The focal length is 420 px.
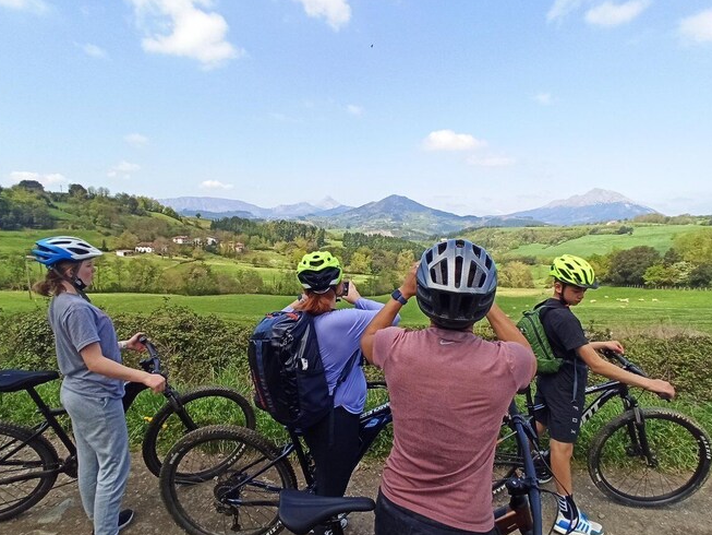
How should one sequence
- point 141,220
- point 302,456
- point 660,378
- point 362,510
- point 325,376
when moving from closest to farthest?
1. point 362,510
2. point 325,376
3. point 302,456
4. point 660,378
5. point 141,220

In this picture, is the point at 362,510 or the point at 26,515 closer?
the point at 362,510

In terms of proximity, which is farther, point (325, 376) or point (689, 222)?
point (689, 222)

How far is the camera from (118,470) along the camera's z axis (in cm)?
270

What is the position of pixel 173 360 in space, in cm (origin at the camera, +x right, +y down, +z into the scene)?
(-352, 181, 796)

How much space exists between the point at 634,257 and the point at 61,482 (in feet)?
113

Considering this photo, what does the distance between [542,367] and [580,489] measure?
1529mm

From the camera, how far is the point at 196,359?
826cm

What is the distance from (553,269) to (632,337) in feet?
30.7

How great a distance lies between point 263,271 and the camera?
2382 centimetres

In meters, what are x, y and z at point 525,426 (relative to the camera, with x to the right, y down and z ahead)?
(0.88, 0.83, 2.15)

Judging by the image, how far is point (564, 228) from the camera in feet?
203

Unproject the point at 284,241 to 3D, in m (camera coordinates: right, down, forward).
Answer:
(-5.54, -1.92, 32.06)

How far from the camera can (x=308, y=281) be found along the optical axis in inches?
89.4

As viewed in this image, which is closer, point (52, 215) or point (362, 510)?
point (362, 510)

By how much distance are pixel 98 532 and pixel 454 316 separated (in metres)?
2.81

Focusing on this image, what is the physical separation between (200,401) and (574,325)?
3811 millimetres

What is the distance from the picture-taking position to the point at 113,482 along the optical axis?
267 centimetres

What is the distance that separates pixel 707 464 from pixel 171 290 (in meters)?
19.4

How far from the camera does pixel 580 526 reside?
10.3 ft

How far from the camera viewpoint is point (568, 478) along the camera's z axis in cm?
322

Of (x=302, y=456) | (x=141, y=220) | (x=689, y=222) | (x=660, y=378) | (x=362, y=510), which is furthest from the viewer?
(x=689, y=222)

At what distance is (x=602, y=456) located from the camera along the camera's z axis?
156 inches
